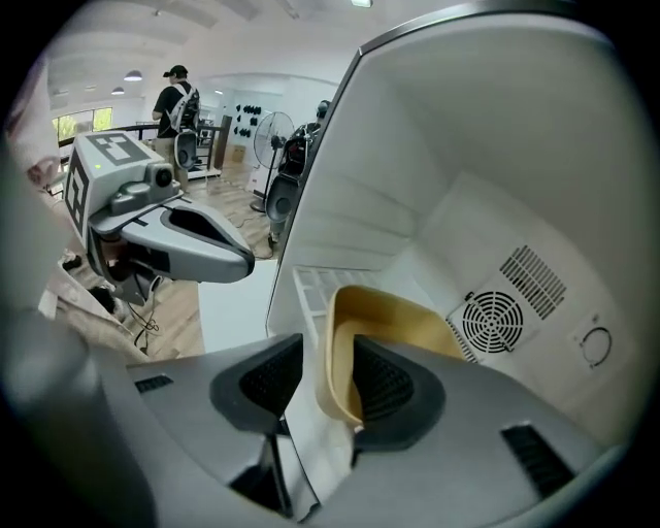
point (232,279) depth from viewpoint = 113 mm
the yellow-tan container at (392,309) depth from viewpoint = 137 mm
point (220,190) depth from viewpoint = 2237 mm
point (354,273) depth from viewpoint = 251 mm
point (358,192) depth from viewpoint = 162 mm
